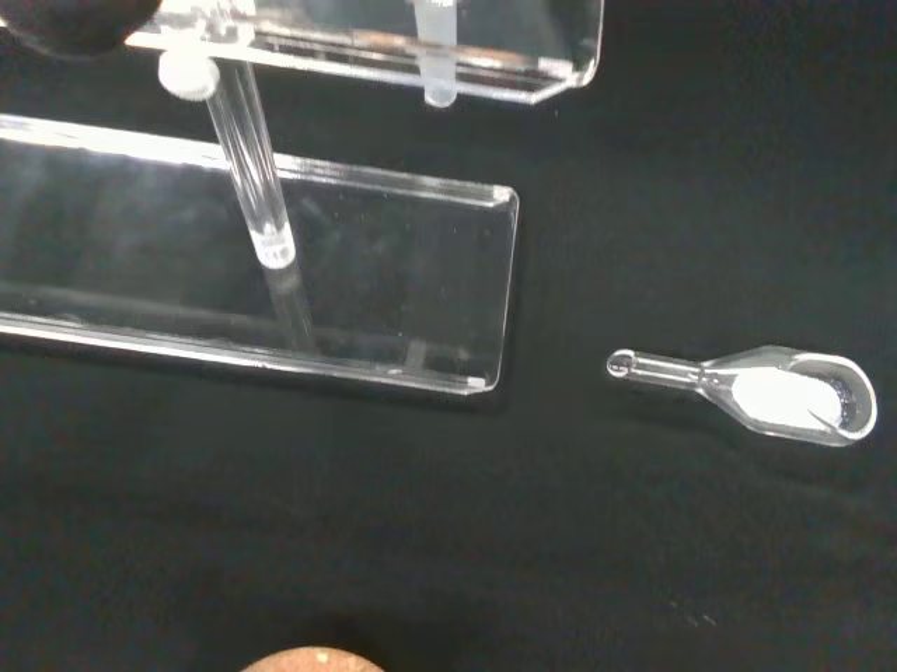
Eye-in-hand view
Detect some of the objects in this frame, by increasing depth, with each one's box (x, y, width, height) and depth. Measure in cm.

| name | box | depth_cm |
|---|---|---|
| glass weighing funnel | [128, 0, 476, 106] | 18.3 |
| glass test tube | [158, 49, 157, 302] | 25.2 |
| glass weighing funnel | [607, 346, 270, 101] | 34.8 |

